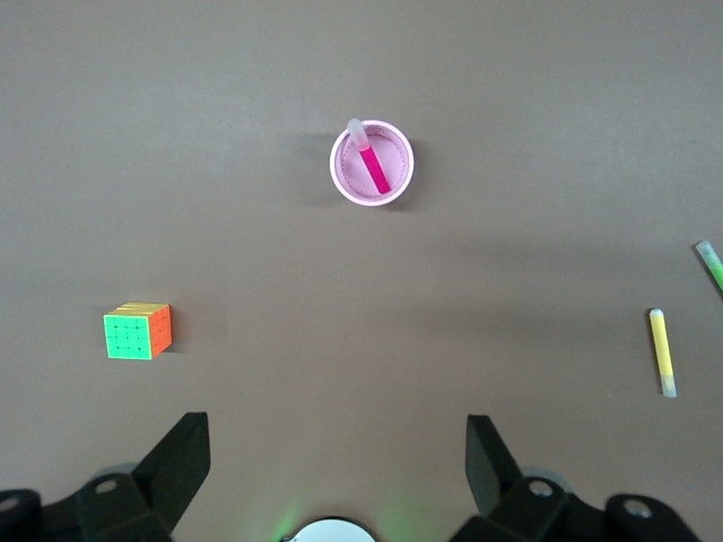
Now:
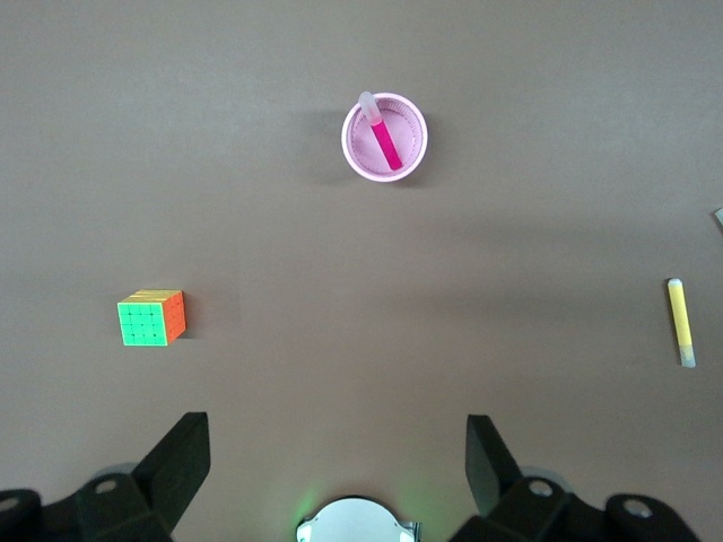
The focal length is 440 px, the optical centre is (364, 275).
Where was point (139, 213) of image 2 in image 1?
[130, 227]
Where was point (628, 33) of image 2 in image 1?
[611, 70]
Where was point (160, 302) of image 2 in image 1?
[147, 315]
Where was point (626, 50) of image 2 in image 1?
[609, 86]
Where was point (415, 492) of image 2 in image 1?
[395, 515]
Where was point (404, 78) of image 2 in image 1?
[395, 105]
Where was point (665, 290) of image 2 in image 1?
[647, 320]
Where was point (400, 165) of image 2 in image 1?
[388, 189]
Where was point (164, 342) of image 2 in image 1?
[149, 356]
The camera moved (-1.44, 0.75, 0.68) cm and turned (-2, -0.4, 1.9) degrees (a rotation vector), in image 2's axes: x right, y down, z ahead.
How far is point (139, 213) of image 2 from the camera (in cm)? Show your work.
Same point in image 1: (130, 227)
Lens distortion: small
With the camera's turn undone = (130, 227) rotated by (2, 0.4, -1.9) degrees = (131, 219)
Parallax in x = 131 - 139 = -8 px, too small to triangulate
Estimated depth ≈ 58.0 cm
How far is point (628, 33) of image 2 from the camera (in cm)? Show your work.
Same point in image 1: (611, 70)
Lens distortion: small
With the camera's turn undone = (611, 70) rotated by (2, 0.4, -1.9) degrees = (612, 42)
Parallax in x = 612 - 628 = -16 px
Pixels from centre = 612 - 364 = 248 px
Depth = (focal length × move right - pixels from centre × move ahead) / parallax = (440 × (-1.44) - 248 × 0.68) / (-16) = (-633.6 - 168.64) / (-16) = -802.24 / (-16) = 50.1 cm
